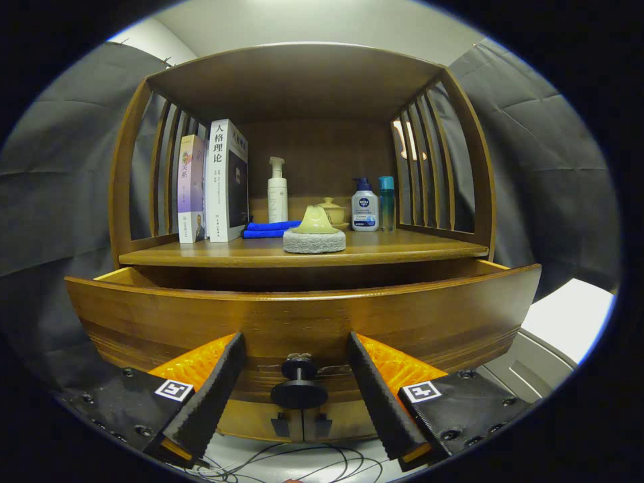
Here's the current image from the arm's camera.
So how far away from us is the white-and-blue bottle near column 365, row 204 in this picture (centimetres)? 48.7 centimetres
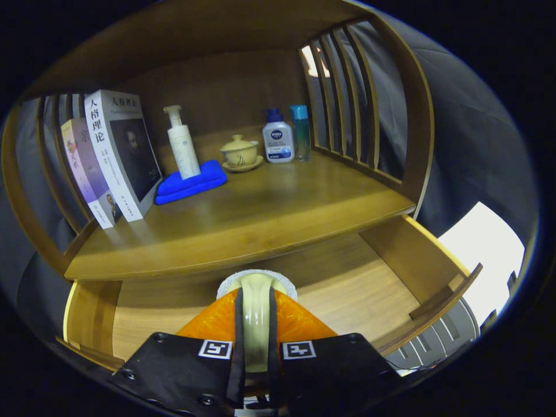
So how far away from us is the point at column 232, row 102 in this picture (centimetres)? 38.0 centimetres
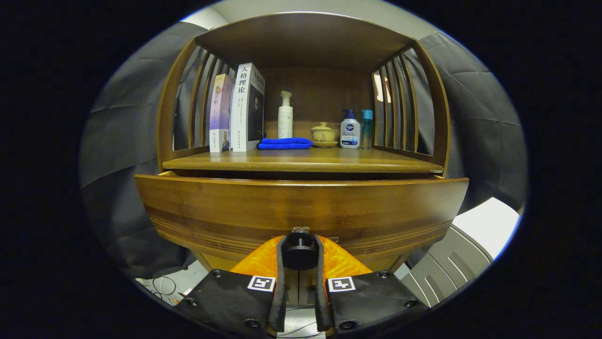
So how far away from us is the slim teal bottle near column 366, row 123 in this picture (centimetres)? 41.4 centimetres
